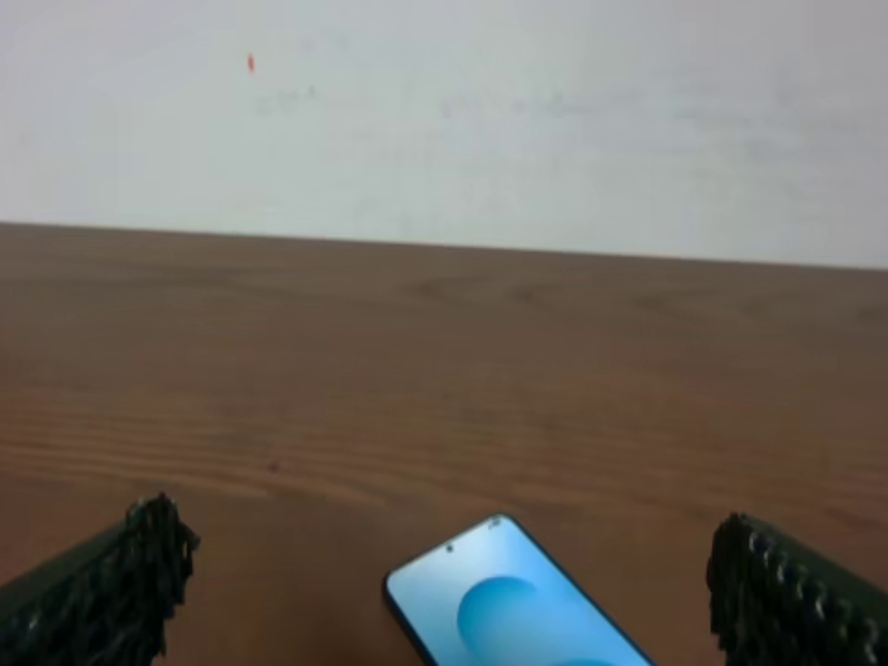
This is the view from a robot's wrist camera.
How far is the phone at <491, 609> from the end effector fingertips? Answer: 0.185 m, roughly.
